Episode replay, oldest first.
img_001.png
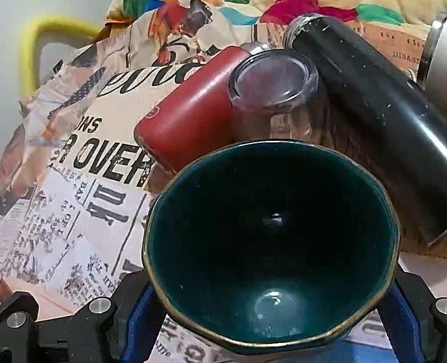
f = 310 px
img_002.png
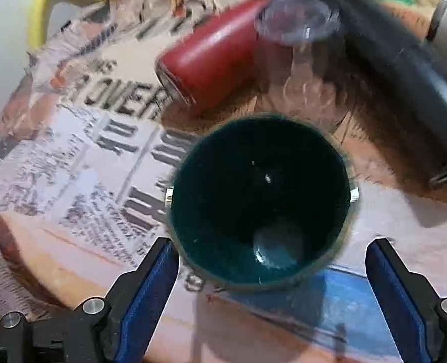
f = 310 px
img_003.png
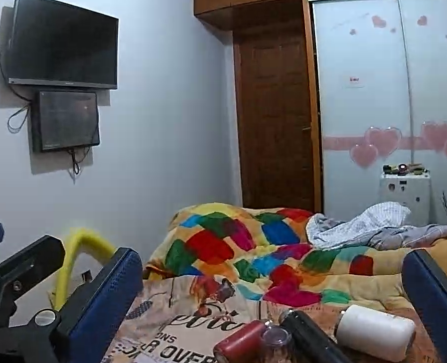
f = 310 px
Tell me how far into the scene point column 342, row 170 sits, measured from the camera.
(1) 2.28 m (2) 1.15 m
1

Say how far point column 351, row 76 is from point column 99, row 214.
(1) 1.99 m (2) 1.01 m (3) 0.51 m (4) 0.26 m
1

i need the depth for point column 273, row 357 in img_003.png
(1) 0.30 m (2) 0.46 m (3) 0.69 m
2

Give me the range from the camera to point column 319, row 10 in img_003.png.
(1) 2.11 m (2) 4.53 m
1

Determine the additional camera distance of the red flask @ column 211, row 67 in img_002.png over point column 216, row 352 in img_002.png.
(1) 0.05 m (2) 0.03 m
1

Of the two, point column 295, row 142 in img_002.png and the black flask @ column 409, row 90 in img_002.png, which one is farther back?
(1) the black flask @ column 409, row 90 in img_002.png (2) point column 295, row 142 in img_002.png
1

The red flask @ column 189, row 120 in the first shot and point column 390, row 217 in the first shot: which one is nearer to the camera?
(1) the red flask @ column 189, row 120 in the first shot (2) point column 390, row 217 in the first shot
2

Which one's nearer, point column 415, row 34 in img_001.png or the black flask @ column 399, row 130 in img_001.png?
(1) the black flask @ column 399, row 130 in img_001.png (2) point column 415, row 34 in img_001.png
1

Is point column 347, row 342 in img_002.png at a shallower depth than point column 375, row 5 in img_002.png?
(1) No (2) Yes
2

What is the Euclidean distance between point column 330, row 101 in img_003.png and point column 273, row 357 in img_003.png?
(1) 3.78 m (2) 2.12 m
2

